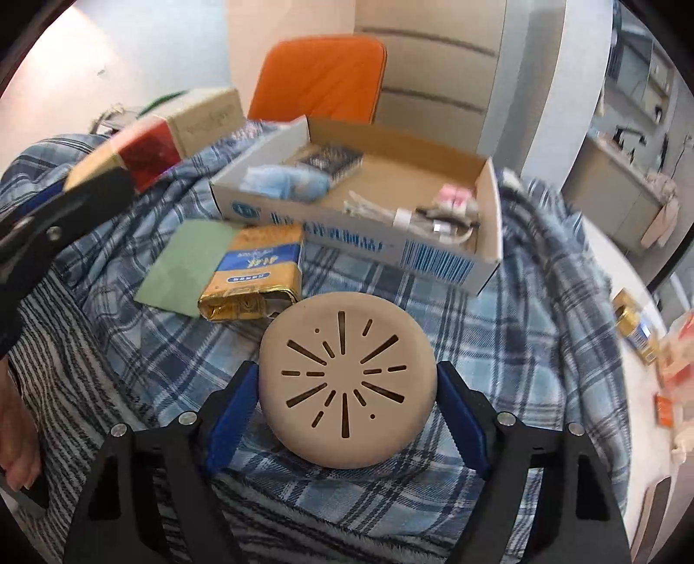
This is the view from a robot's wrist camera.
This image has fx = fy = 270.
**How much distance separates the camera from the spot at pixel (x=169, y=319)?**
Approximately 157 millimetres

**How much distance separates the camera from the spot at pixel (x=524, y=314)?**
Approximately 170 millimetres

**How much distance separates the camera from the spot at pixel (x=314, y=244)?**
Approximately 211 millimetres

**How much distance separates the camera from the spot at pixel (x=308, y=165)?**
Approximately 245 millimetres

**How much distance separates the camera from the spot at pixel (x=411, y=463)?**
Approximately 109 millimetres

